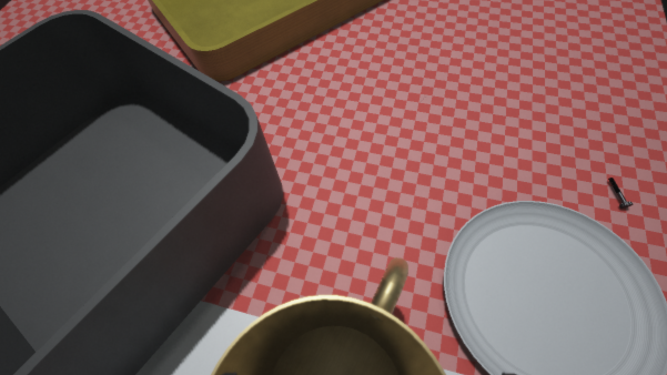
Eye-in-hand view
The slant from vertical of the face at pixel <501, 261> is 90 deg.
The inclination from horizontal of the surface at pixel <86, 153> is 0 deg.
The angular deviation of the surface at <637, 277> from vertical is 63 deg.
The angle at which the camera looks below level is 60 deg.
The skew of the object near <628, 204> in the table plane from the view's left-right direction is 84 deg.
